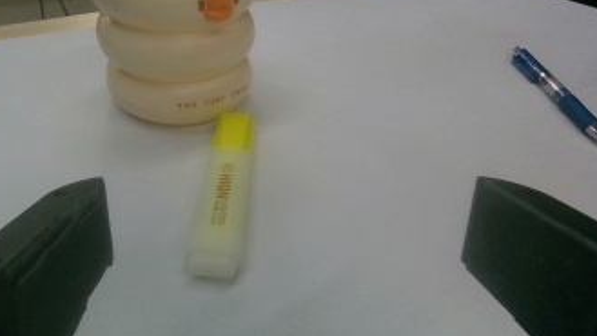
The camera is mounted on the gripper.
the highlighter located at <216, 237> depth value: 18.4 centimeters
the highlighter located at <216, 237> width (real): 2.5 centimeters
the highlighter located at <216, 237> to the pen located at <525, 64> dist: 33.7 centimeters
